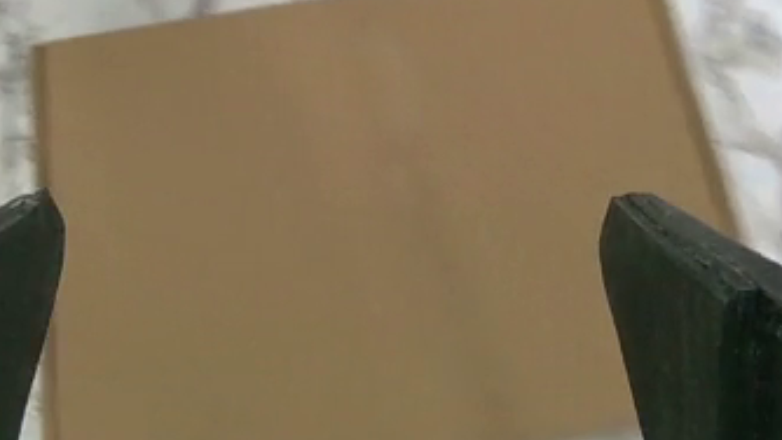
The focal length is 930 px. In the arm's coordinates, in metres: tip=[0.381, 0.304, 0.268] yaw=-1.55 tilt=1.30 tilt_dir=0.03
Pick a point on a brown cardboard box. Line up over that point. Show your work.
Brown cardboard box: at (333, 204)
Going straight down, the gripper lands at: (364, 369)
Offset right in the picture ≈ -0.011 m
Offset up in the picture ≈ 0.060 m
Picture right, in the arm's axes = (cos(yaw), sin(yaw)) = (cos(-1.55), sin(-1.55)) = (0.021, -1.000)
Picture up, in the arm's axes = (-sin(yaw), cos(yaw)) = (1.000, 0.021)
Move = offset right × picture right + offset up × picture up = -0.011 × (0.021, -1.000) + 0.060 × (1.000, 0.021) = (0.060, 0.012) m
New position = tip + move = (0.381, 0.304) + (0.060, 0.012) = (0.441, 0.316) m
Distance to move = √(0.060² + 0.012²) = 0.061 m
Lined up before moving (within 0.02 m)? 0.061 ≥ 0.02, so no
